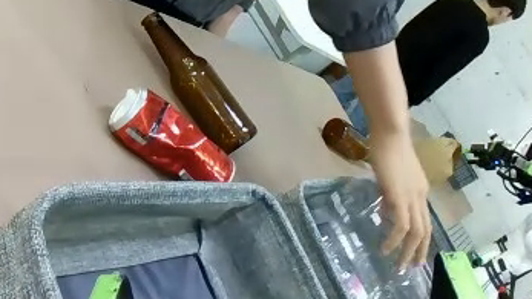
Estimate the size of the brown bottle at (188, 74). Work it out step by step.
Physical size ≈ 19.4 cm
Opposite edges: (146, 17), (240, 145)
Size in pixels = √((240 - 146)² + (145 - 17)²) = 159 px
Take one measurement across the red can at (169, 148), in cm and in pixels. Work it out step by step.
Physical size ≈ 5.8 cm
Opposite edges: (155, 168), (190, 120)
Size in pixels = √((190 - 155)² + (168 - 120)²) = 59 px
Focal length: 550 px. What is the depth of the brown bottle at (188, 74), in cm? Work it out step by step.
Distance = focal length × physical size / size in pixels = 550 × 19.4 / 159 = 67.1 cm
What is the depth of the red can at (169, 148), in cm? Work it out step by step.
Distance = focal length × physical size / size in pixels = 550 × 5.8 / 59 = 54.1 cm
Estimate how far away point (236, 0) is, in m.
0.878
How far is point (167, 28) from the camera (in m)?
0.658
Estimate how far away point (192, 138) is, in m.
0.529
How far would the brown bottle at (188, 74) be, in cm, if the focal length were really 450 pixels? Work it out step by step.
Distance = focal length × physical size / size in pixels = 450 × 19.4 / 159 = 54.9 cm
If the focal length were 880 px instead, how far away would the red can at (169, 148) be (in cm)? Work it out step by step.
Distance = focal length × physical size / size in pixels = 880 × 5.8 / 59 = 86.5 cm
